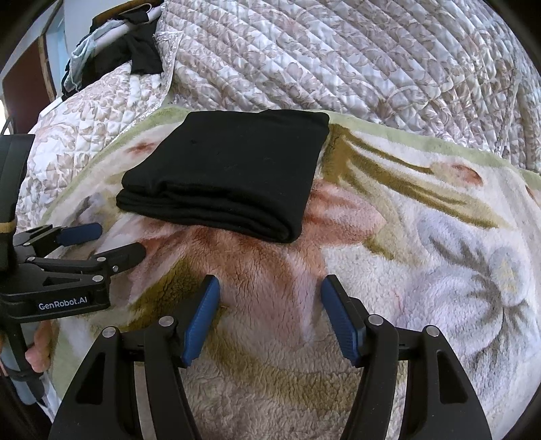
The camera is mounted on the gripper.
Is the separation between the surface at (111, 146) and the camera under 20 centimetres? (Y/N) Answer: N.
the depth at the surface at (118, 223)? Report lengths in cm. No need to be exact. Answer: 18 centimetres.
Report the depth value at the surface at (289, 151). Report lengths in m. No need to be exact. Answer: 0.16 metres.
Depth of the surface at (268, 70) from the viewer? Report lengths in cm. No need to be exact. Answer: 31 centimetres.
